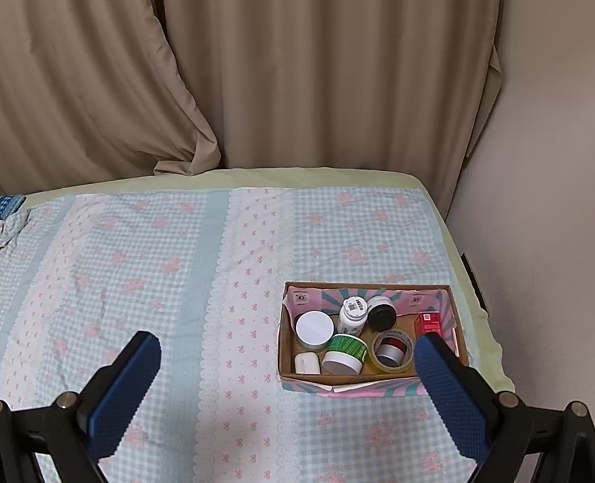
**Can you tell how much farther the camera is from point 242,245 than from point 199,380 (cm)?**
roughly 21.6 cm

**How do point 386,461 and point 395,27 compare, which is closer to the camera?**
point 386,461

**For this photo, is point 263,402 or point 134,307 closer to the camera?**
point 263,402

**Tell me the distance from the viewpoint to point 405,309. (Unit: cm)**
roughly 55.0 cm

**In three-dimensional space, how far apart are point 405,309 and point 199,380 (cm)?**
roughly 41.6 cm

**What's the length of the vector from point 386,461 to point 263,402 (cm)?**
roughly 24.1 cm

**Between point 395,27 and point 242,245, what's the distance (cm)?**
roughly 72.7 cm

